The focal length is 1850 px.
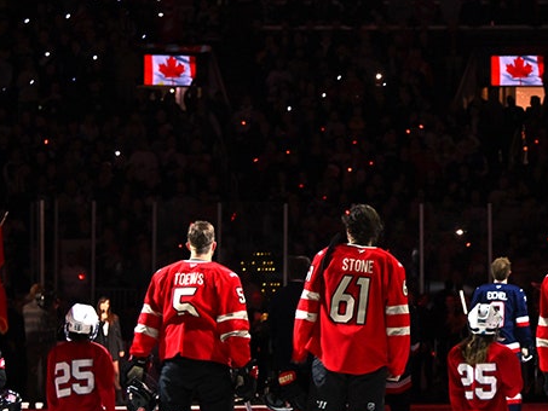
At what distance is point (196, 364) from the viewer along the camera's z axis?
12.7m

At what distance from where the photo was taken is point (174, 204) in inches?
1120

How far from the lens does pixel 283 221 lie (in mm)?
29286

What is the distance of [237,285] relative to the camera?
12772mm

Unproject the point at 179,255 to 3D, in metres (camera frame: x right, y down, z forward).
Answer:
(-1.43, 0.76, 28.68)

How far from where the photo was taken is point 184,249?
2837cm

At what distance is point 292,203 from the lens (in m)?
29.6

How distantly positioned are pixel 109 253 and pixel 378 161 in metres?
5.84

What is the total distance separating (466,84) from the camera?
1520 inches

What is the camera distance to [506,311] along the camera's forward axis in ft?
62.4

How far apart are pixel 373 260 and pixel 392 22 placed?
82.0 ft

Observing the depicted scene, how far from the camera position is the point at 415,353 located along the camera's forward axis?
21436 mm

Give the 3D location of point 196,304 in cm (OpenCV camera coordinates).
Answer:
(-52, 66, 1265)

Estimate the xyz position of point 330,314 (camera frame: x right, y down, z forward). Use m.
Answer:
(0.38, 0.74, 12.57)

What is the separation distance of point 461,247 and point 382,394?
641 inches

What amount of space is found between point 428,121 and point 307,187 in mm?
2966
